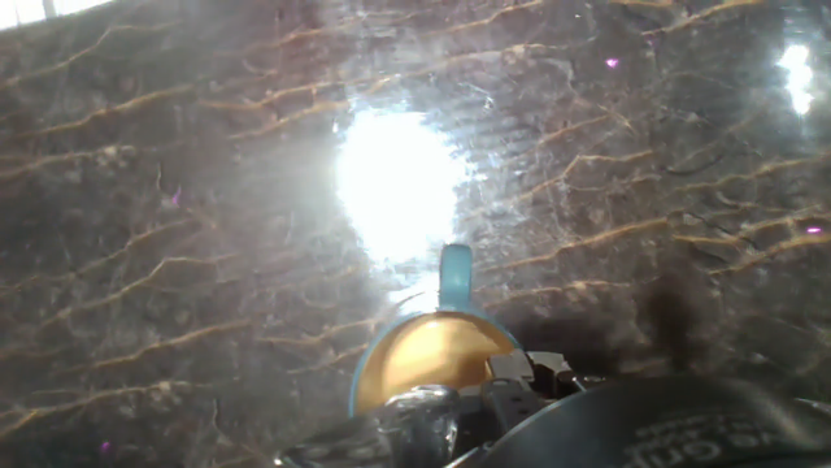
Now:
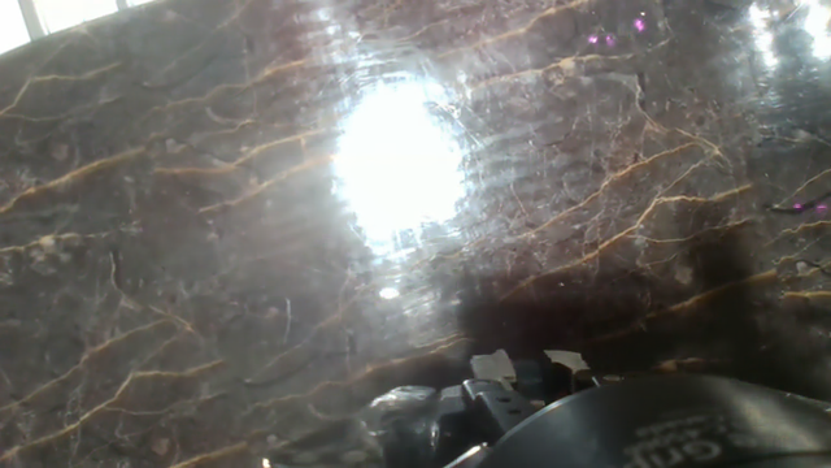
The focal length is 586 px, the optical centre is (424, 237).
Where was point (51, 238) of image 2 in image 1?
[113, 148]
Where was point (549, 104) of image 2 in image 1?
[503, 78]
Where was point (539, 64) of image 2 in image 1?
[498, 47]
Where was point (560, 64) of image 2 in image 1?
[513, 49]
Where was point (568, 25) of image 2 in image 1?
[521, 20]
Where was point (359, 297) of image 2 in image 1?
[346, 213]
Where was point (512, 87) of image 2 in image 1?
[475, 63]
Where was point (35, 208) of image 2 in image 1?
[104, 125]
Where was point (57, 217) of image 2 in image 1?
[120, 133]
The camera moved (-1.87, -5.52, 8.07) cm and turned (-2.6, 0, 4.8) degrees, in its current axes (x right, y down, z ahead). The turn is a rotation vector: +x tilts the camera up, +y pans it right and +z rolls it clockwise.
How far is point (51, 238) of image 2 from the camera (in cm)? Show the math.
Match in image 1: (113, 148)
Lens distortion: small
With the camera's turn undone = (113, 148) rotated by (2.6, 0, -4.8) degrees = (103, 147)
Disparity in y = 147 - 238 = -91 px
Pixels from centre = 147 - 237 = -90 px
Depth = (focal length · move down - pixels from centre · move ahead) / disparity = (586 · (-5.52) - (-90) · 8.07) / (-91) = (-3234.72 - (-726.3)) / (-91) = -2508.42 / (-91) = 27.6 cm
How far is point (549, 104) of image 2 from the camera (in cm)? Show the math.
Match in image 1: (503, 78)
Lens distortion: small
With the camera's turn undone = (503, 78) rotated by (2.6, 0, -4.8) degrees = (489, 43)
Disparity in y = 43 - 104 = -61 px
Pixels from centre = 43 - 237 = -194 px
Depth = (focal length · move down - pixels from centre · move ahead) / disparity = (586 · (-5.52) - (-194) · 8.07) / (-61) = (-3234.72 - (-1565.58)) / (-61) = -1669.14 / (-61) = 27.4 cm
